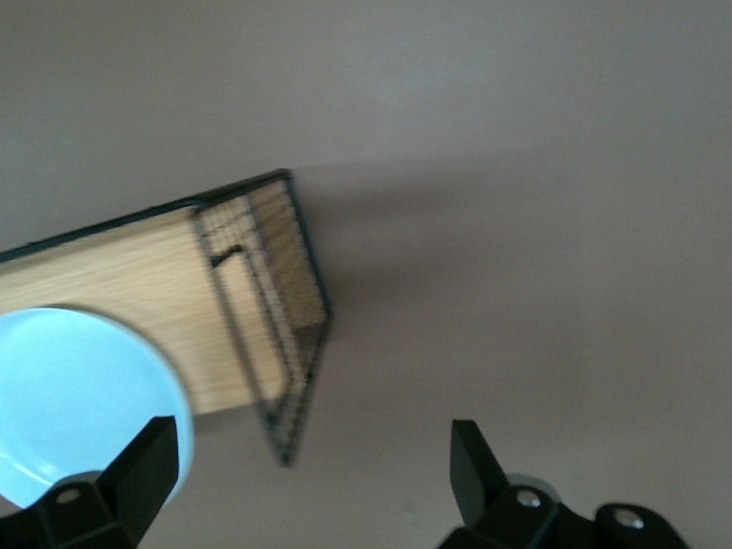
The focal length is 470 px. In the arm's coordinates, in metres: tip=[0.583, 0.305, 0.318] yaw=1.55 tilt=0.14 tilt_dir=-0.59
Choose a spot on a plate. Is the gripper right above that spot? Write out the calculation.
Plate: at (62, 385)
Where the gripper would land: (360, 245)
Gap right in the picture ≈ -0.224 m
Gap up in the picture ≈ -0.079 m
Picture right, in the arm's axes = (cos(yaw), sin(yaw)) = (cos(1.55), sin(1.55)) = (0.021, 1.000)
Picture up, in the arm's axes = (-sin(yaw), cos(yaw)) = (-1.000, 0.021)
Move = gap right × picture right + gap up × picture up = -0.224 × (0.021, 1.000) + (-0.079) × (-1.000, 0.021) = (0.074, -0.226) m
Target = tip + move = (0.583, 0.305) + (0.074, -0.226) = (0.657, 0.079) m
Length of the move = √(0.074² + (-0.226)²) = 0.238 m
Lined up (within 0.02 m)? 0.238 ≥ 0.02, so no
